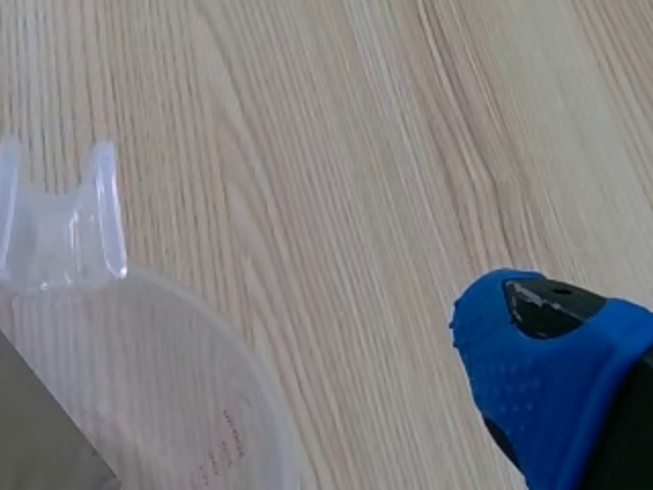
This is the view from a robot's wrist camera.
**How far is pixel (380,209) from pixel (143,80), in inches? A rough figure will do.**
I get 4 in.

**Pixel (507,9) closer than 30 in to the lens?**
yes

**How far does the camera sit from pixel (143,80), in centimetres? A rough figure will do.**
Pixel (143,80) sits about 29 cm away.

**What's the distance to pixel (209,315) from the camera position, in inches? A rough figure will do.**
Estimated at 7 in.

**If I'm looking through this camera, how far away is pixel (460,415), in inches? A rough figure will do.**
10 in from the camera.

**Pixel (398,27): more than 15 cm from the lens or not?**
yes

